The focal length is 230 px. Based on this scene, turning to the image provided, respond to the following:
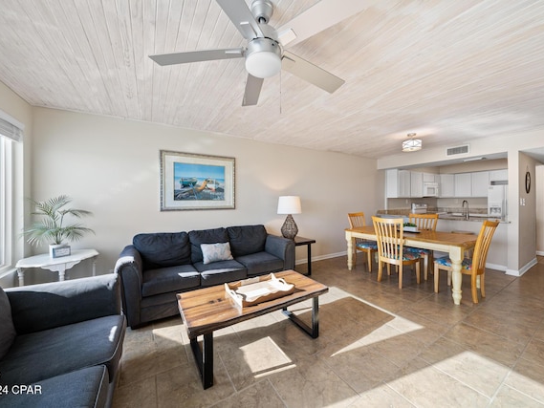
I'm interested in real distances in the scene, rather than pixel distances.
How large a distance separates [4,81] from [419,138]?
5.17 metres

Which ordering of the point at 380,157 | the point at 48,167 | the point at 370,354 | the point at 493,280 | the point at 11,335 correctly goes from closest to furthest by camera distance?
1. the point at 11,335
2. the point at 370,354
3. the point at 48,167
4. the point at 493,280
5. the point at 380,157

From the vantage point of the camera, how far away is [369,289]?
3141 mm

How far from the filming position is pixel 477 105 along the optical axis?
8.13 ft

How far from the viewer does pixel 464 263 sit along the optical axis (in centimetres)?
279

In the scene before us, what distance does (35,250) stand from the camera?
8.71 feet

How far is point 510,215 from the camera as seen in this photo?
3.56 meters

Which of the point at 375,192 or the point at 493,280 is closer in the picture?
the point at 493,280

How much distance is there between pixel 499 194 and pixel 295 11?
5.90 meters

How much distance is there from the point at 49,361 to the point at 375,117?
11.8 feet

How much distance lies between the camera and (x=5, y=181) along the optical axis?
242 centimetres

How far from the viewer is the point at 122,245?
3.09 metres

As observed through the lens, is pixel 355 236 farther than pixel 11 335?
Yes

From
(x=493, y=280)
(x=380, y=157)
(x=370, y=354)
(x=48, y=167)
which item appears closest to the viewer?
(x=370, y=354)

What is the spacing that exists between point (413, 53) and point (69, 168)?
3.73 metres

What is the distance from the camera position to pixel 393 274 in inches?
148

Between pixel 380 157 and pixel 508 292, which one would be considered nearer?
pixel 508 292

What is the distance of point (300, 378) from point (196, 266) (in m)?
1.82

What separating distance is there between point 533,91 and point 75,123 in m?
4.99

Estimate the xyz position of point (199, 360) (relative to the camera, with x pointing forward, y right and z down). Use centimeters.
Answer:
(174, -55, 119)

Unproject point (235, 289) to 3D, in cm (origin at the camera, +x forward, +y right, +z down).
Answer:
(205, -32, 78)

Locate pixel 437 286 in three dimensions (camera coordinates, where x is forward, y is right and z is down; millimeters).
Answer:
(2959, 2225, 1102)

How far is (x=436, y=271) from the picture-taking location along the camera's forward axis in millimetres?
2962
